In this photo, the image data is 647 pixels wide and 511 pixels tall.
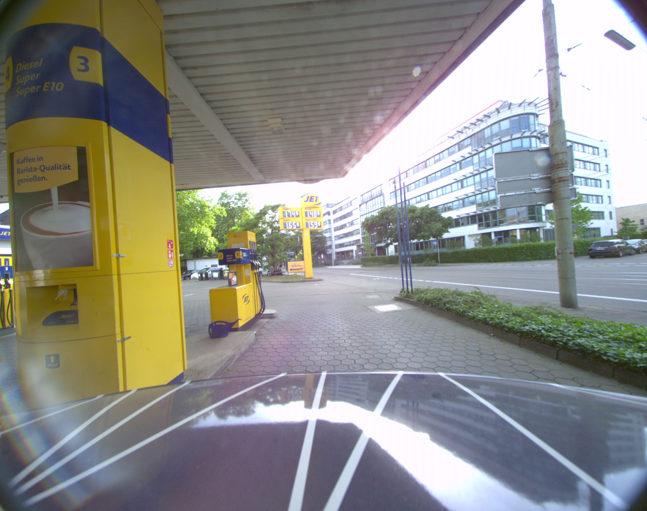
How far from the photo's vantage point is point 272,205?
26.8m

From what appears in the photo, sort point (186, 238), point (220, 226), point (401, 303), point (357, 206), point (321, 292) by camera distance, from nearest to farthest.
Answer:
point (401, 303), point (321, 292), point (186, 238), point (220, 226), point (357, 206)

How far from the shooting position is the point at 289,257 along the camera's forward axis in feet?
88.6

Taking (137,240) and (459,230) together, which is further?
(459,230)

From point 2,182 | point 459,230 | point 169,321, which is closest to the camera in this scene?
point 2,182

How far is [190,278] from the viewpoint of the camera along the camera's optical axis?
98.8 feet

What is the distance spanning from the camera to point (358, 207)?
220ft

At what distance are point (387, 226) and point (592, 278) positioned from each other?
2606 cm

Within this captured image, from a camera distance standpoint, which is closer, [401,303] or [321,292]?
[401,303]

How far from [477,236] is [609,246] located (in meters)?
16.0

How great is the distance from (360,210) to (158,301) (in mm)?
66699

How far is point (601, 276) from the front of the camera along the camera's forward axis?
38.6ft

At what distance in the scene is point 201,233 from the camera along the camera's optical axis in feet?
117

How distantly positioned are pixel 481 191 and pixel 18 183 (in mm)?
43199

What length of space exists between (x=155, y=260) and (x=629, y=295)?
13168 millimetres

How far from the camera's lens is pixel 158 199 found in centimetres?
258

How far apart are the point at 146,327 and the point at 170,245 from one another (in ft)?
3.18

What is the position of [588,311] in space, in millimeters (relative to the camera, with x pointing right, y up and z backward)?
(7239, -1465, -6244)

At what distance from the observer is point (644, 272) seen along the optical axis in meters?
12.0

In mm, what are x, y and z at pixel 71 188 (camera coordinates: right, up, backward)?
(-1980, 547, -1773)

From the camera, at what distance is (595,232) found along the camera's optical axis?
42354 millimetres

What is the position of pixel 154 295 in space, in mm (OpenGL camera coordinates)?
(-1813, -397, -2423)

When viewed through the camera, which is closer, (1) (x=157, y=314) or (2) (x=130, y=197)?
(2) (x=130, y=197)
